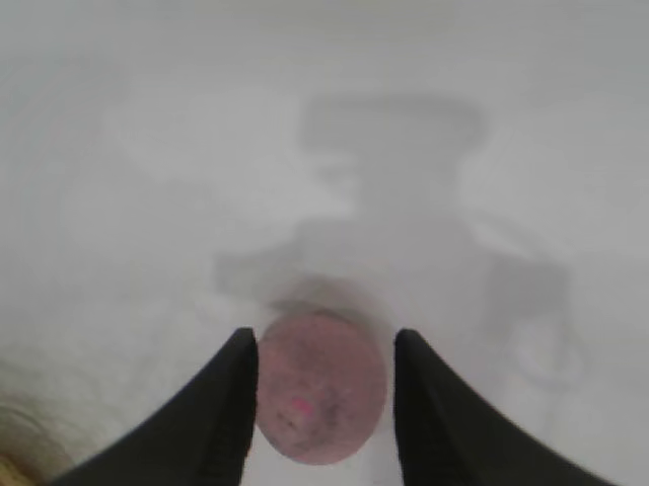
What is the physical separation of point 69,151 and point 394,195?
159 mm

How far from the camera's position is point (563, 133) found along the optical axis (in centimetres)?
22.5

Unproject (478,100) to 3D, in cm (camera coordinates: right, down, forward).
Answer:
(6.5, -5.7, 22.6)

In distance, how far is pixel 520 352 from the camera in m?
0.243

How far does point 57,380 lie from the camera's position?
282 mm

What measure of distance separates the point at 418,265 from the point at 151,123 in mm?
142

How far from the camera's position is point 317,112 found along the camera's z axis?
0.773 ft

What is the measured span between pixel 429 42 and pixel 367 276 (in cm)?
10.8

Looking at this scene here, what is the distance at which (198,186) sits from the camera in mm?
248

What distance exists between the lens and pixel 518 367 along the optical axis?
24.5 centimetres

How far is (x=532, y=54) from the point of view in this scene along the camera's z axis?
0.221 metres

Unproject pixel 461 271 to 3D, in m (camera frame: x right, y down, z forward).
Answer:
(0.061, 0.018, 0.239)

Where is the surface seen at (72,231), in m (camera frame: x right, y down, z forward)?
(-0.127, 0.000, 0.261)

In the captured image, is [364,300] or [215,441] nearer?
[215,441]

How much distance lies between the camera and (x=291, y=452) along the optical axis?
200 mm

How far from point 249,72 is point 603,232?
0.573 ft

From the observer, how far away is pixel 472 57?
22.4 cm

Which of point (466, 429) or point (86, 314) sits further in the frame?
point (86, 314)

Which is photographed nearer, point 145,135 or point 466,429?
point 466,429

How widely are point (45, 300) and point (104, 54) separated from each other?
129 millimetres
